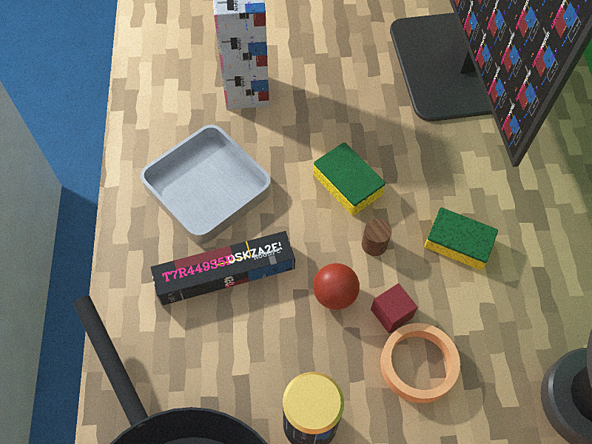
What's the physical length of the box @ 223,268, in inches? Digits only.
7.3

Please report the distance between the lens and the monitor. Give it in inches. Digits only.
33.8

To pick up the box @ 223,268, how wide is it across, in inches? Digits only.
2.0

